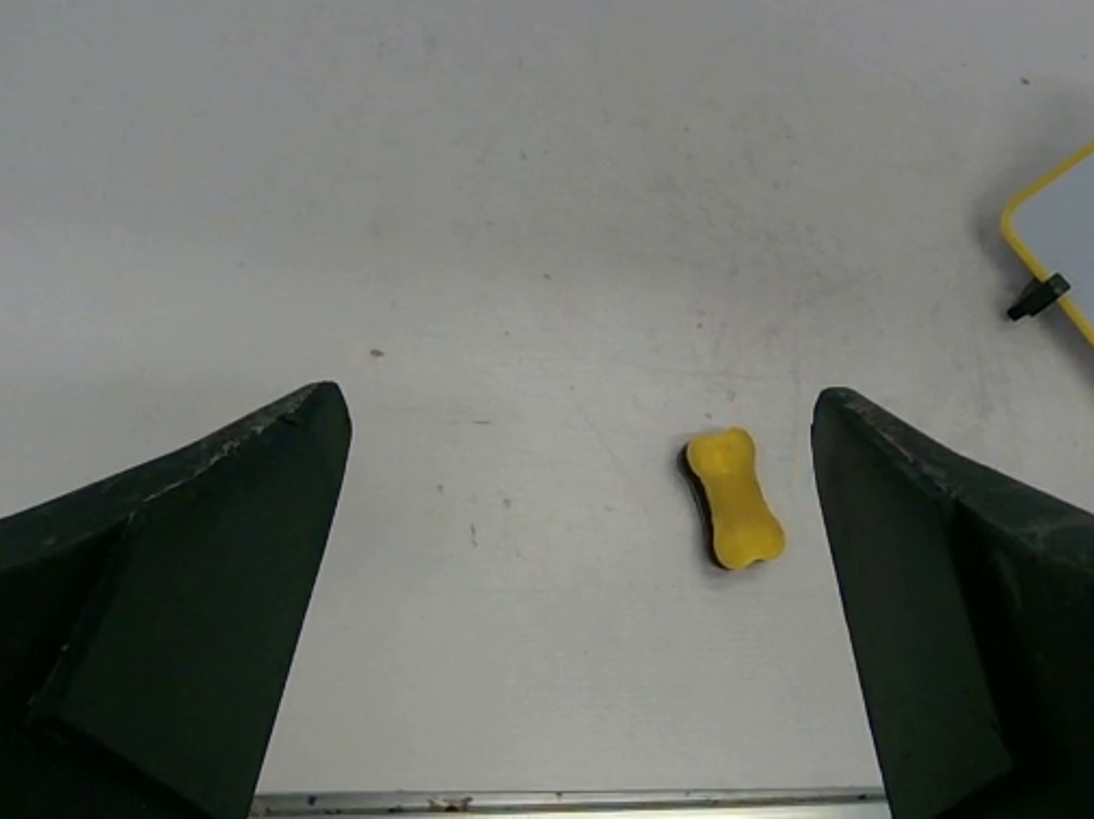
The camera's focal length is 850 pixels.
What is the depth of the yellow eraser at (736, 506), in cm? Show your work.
True size ≈ 7.1 cm
Edge pixels: (713, 432), (754, 562)
Size in the image = √((754 − 713)² + (562 − 432)²) = 136 px
Distance from the camera = focal length × true size / size in the image = 850 × 7.1 / 136 = 44.4 cm
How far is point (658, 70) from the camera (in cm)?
57.1
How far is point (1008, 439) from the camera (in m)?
0.53
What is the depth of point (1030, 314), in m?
0.55
